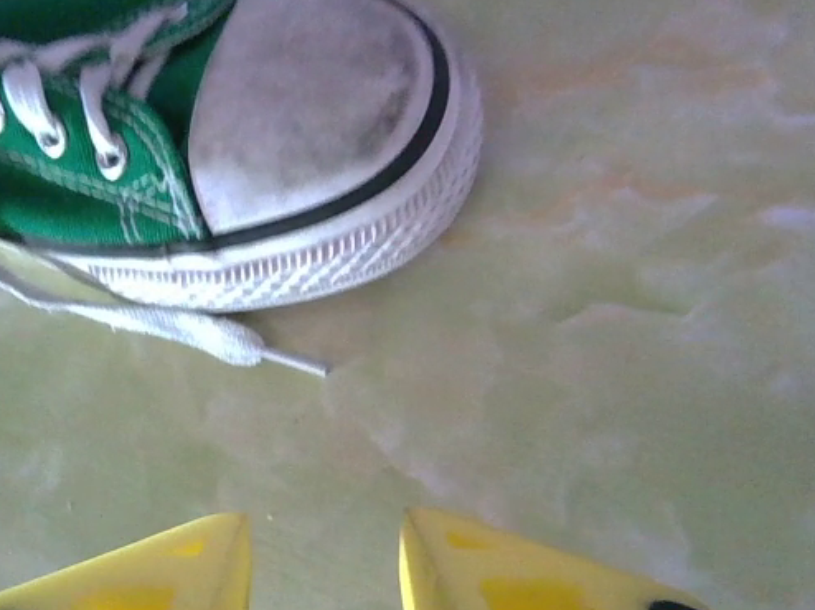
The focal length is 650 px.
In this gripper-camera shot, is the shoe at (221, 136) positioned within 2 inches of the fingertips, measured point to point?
No

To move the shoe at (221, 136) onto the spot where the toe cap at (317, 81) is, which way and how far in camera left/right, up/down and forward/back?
0.8 inches to the right, 0.4 inches up and 0.1 inches back

